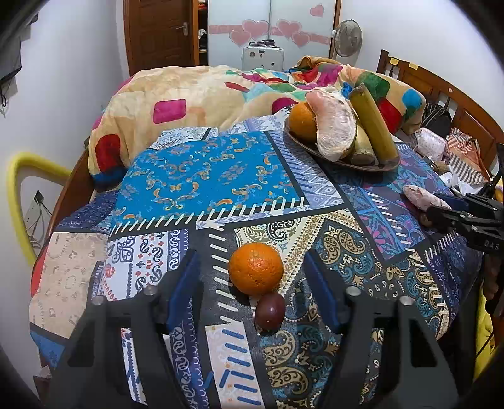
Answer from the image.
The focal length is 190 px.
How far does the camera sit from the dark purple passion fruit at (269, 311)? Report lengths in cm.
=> 10.5 cm.
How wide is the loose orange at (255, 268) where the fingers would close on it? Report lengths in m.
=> 0.036 m.
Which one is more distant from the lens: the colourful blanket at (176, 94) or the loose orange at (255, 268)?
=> The colourful blanket.
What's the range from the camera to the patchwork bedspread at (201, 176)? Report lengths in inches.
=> 8.5 in.
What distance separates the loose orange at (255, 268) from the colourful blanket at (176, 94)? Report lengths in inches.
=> 21.7 in.
